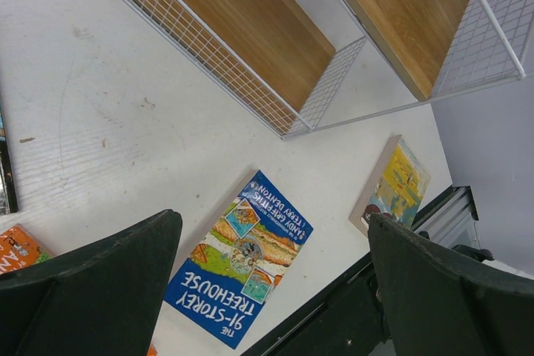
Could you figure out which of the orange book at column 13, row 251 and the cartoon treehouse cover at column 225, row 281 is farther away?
the cartoon treehouse cover
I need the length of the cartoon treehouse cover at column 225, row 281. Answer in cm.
19.4 cm
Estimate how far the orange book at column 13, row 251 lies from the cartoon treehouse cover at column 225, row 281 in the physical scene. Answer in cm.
21.6 cm
